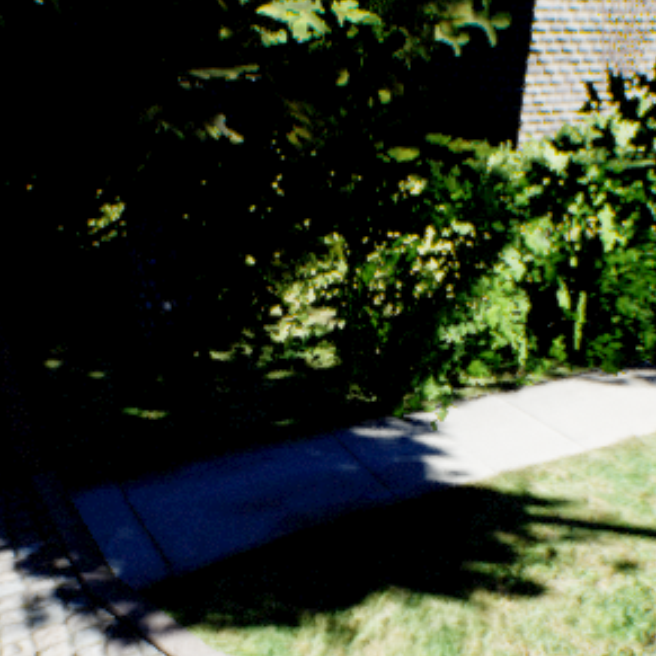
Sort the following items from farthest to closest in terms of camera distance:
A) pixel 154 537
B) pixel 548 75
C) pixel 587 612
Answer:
pixel 548 75 → pixel 154 537 → pixel 587 612

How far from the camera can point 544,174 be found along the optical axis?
11.2ft

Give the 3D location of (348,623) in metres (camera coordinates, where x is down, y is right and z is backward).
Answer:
(1.61, 0.11, -3.69)

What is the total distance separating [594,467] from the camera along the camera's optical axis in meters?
5.29

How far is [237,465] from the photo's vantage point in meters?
5.30

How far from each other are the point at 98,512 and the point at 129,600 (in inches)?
39.5

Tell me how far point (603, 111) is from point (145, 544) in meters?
9.33

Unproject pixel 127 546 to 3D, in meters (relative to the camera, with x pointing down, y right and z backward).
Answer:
(1.39, -1.27, -4.34)

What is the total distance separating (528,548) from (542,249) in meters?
2.53

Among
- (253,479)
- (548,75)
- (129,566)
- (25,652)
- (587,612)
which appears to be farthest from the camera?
(548,75)

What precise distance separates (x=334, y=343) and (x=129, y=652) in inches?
167

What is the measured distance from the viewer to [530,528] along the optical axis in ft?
14.9

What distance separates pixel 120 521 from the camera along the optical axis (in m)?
4.61

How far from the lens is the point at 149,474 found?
5.19m

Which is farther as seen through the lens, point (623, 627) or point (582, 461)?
point (582, 461)

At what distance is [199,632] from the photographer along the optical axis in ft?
11.9

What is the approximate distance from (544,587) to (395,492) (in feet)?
4.21

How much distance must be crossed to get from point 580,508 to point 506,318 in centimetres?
189

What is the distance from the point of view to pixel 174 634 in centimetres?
360

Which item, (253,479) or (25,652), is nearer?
(25,652)

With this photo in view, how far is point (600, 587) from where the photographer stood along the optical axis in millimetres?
3990

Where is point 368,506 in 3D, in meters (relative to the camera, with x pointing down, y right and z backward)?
(1.24, 0.28, -4.79)

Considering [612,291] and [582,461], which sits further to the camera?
[612,291]
